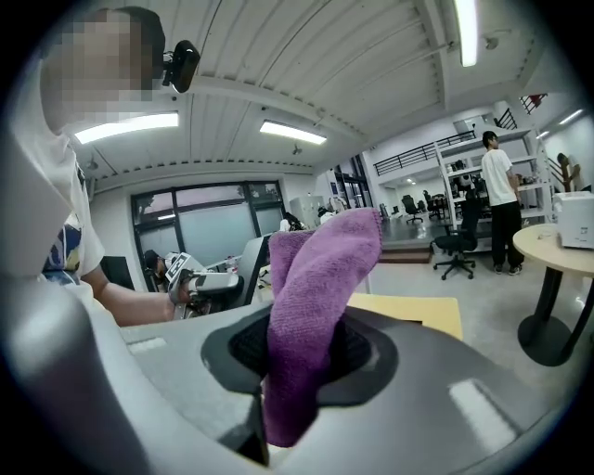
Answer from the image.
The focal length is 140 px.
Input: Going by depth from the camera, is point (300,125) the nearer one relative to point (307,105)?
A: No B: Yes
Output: A
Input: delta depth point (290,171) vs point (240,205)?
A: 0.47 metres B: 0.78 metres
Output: A
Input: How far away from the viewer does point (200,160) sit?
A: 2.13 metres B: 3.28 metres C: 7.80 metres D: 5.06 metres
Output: A
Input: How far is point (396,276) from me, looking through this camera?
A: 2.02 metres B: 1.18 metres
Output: A
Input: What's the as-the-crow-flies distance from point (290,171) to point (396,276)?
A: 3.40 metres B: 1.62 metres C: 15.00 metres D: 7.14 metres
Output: A
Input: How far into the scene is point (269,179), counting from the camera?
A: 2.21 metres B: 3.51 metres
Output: B
